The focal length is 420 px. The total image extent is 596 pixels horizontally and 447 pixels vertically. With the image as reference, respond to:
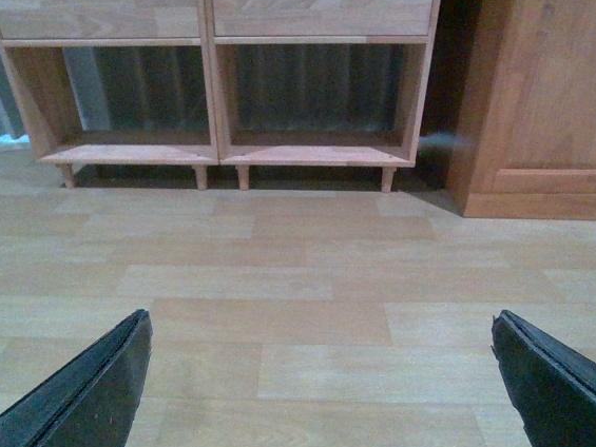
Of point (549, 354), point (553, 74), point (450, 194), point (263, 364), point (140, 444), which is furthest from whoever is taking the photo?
point (450, 194)

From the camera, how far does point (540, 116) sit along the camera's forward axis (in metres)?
1.10

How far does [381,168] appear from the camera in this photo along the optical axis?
1.47 meters

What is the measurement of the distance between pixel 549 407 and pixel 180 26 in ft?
4.02

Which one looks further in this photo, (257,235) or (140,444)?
(257,235)

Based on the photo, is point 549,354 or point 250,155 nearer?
point 549,354

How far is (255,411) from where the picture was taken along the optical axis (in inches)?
26.43

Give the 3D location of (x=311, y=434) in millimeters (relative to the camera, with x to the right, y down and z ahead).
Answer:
(21, 326, 638)

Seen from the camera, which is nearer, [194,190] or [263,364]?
[263,364]

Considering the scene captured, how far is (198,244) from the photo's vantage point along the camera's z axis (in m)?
1.07

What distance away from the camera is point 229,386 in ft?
2.34

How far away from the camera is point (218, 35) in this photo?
1119mm

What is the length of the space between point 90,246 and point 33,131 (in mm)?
539

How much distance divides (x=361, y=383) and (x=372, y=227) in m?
0.51

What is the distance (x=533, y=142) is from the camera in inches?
44.60

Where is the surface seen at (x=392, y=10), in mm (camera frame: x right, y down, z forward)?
(242, -545, 1084)

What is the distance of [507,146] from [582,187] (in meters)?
0.26

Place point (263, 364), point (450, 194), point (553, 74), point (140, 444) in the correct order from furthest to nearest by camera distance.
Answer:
point (450, 194), point (553, 74), point (263, 364), point (140, 444)

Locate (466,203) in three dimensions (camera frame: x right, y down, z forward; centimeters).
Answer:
(48.5, -5.6, 122.1)

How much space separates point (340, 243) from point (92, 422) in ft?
3.35

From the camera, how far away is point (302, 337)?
31.91 inches

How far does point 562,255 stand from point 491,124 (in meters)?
0.37

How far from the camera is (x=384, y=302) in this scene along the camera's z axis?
903 mm
